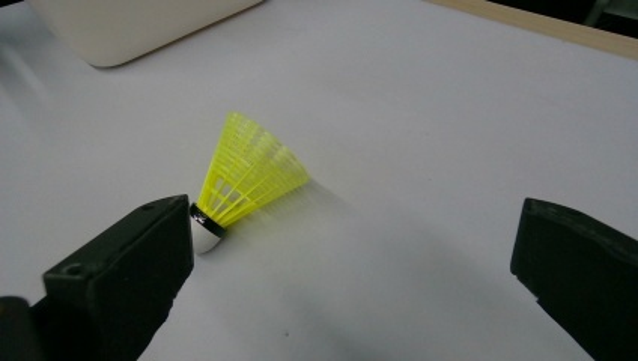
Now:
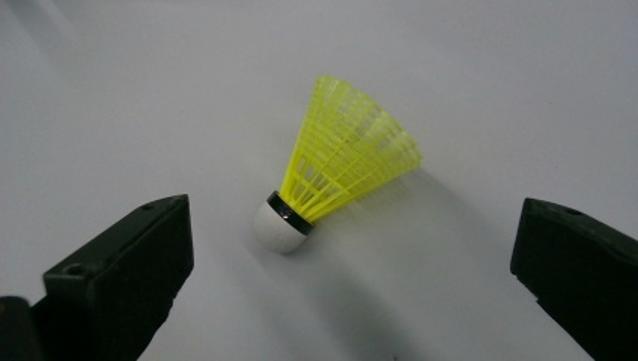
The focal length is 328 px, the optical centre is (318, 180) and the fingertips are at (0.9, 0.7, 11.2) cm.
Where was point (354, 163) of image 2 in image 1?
[260, 181]
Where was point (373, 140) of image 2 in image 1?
[275, 163]
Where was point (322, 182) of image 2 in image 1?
[235, 196]
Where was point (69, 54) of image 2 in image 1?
[45, 115]
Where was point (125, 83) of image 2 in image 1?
[89, 134]
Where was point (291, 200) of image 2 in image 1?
[208, 211]
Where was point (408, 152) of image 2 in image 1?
[301, 171]
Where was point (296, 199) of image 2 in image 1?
[213, 210]
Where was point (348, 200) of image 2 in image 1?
[255, 209]
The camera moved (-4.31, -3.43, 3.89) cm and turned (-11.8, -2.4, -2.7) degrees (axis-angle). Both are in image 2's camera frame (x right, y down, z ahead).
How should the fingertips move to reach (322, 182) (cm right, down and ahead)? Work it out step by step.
Same point in image 1: (235, 196)
Lens distortion: small
Without the rotation = (235, 196) rotated by (11.8, 2.4, 2.7) degrees = (250, 125)
Disparity in x = 250 − 322 = -72 px
Pixels from centre = 250 − 318 = -68 px
Depth = (focal length × move right − pixels from centre × move ahead) / disparity = (328 × (-4.31) − (-68) × 3.89) / (-72) = (-1413.68 − (-264.52)) / (-72) = -1149.16 / (-72) = 16.0 cm
Right of the camera = (x − centre x) × depth / focal length = (322 − 318) × 16.0 / 328 = 0.2 cm
Down from the camera = (y − centre y) × depth / focal length = (182 − 180) × 16.0 / 328 = 0.1 cm
From the fingertips = (right, down, depth) − fingertips = (0.2, 0.1, 16.0) − (0.9, 0.7, 11.2) = (-0.7, -0.6, 4.8) cm
Is that point where the fingertips would close? no
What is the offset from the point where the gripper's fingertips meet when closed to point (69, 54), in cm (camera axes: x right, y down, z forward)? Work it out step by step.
Same point in image 1: (45, 115)
Lens distortion: small
Without the rotation = (45, 115) rotated by (11.8, 2.4, 2.7) degrees = (55, 31)
Disparity in y = 31 − 54 = -23 px
Pixels from centre = 31 − 180 = -149 px
Depth = (focal length × move down − pixels from centre × move ahead) / disparity = (328 × (-3.43) − (-149) × 3.89) / (-23) = (-1125.04 − (-579.61)) / (-23) = -545.43 / (-23) = 23.7 cm
Right of the camera ≈ -18.1 cm
Down from the camera ≈ -9.1 cm
From the fingertips = (right, down, depth) − fingertips = (-18.1, -9.1, 23.7) − (0.9, 0.7, 11.2) = (-19.0, -9.8, 12.5) cm
Is that point where the fingertips would close? no
